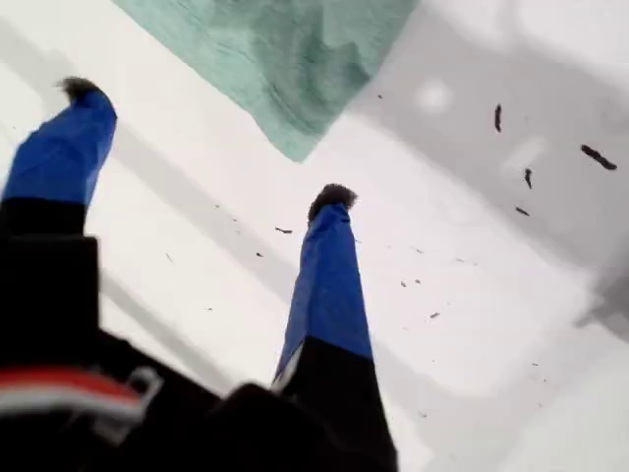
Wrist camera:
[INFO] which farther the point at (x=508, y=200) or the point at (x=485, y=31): the point at (x=508, y=200)
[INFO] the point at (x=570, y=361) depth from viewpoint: 9 inches
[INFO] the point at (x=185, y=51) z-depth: 9 inches
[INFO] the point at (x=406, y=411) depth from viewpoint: 12 inches
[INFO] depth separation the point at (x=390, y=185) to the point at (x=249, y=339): 5 inches
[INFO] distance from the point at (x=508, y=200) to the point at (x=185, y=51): 6 inches
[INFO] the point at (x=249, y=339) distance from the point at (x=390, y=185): 7 inches
